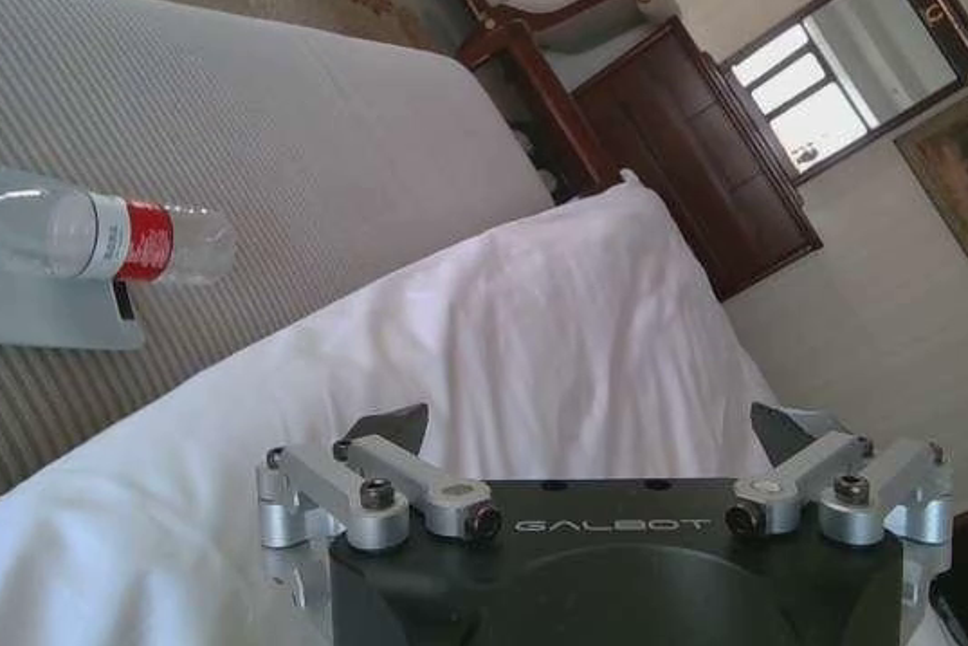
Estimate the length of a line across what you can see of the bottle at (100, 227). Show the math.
True size: about 5.8 cm
Edges: (92, 278), (106, 196)
Size in the image = sqrt((106 - 92)^2 + (278 - 196)^2) = 83 px
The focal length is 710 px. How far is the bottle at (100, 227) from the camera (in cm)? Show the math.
Depth = focal length * true size / size in the image = 710 * 5.8 / 83 = 49.6 cm
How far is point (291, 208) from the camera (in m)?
0.784
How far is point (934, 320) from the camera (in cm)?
336.2
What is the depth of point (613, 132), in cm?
316.5
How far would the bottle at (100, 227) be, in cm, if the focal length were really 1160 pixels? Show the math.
Depth = focal length * true size / size in the image = 1160 * 5.8 / 83 = 81.1 cm
